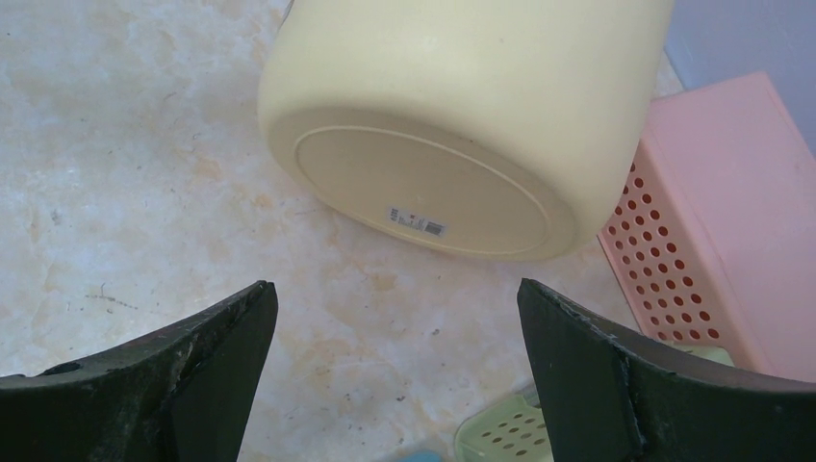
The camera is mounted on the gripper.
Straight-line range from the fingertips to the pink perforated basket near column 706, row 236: 30 centimetres.
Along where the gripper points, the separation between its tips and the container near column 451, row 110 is 4 centimetres.
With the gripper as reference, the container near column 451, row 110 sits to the right.
